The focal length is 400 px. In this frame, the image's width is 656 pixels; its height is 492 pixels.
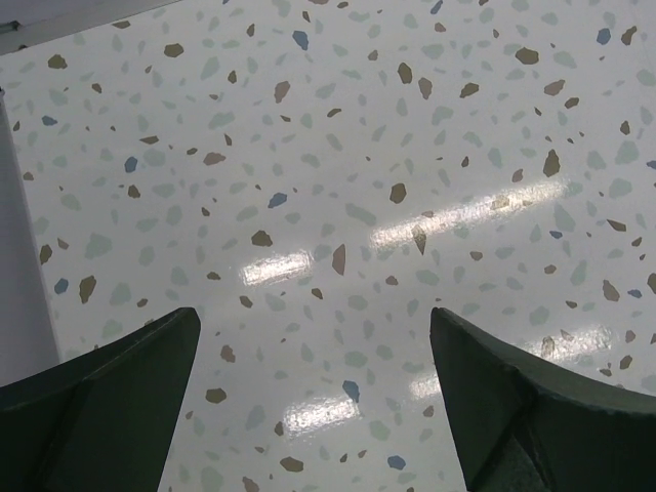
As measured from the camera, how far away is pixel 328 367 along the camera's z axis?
0.36m

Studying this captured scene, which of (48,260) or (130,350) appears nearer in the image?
(130,350)

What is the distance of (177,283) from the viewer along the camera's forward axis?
36.9 centimetres

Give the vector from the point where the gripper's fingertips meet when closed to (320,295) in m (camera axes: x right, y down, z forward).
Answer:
(-0.005, 0.018, 0.214)

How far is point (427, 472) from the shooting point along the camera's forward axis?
34.9 centimetres

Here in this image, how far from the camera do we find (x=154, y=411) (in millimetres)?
110

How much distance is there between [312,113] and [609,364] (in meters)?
0.35

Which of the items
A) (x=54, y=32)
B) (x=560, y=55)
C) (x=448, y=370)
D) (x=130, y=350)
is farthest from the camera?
(x=54, y=32)

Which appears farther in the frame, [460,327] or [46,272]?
[46,272]

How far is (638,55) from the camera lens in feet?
1.18

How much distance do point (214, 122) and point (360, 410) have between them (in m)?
0.30

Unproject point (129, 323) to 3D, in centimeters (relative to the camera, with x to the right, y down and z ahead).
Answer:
(-19.1, 6.9, 37.0)

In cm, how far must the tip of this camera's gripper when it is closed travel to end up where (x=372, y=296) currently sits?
21.7

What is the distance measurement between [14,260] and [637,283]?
573 millimetres

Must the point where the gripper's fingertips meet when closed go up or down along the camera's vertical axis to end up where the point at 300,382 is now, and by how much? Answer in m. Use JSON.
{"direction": "down", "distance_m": 0.096}

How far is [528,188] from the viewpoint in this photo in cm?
35.8

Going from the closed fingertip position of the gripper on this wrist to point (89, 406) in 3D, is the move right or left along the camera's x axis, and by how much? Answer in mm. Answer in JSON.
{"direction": "left", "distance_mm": 42}

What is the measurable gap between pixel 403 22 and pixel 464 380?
1.191 ft

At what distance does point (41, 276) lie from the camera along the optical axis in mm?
376

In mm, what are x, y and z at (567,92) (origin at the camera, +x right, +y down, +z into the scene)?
(212, -143, 361)

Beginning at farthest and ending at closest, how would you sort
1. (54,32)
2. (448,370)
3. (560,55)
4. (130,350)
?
(54,32) > (560,55) > (448,370) > (130,350)

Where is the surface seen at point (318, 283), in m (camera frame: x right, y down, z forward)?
(-0.015, 0.031, 0.363)

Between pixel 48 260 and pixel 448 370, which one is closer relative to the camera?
pixel 448 370

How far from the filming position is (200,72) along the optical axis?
1.244 feet

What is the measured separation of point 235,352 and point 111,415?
28.3cm

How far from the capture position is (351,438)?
0.35m

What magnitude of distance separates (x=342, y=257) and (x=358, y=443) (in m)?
0.17
